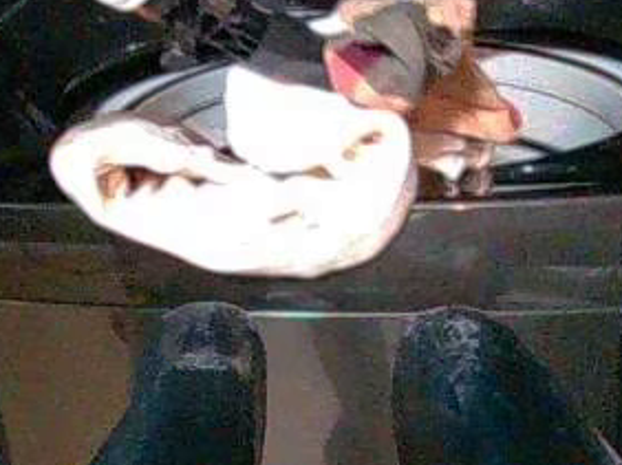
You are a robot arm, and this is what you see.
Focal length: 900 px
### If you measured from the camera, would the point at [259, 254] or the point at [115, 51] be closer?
the point at [259, 254]

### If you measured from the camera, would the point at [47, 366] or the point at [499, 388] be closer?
the point at [499, 388]

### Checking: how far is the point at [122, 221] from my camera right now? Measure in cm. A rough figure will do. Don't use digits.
thirty-nine centimetres

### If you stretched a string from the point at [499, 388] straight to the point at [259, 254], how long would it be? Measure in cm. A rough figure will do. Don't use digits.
thirty centimetres

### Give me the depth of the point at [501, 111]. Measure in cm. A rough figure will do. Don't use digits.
forty centimetres

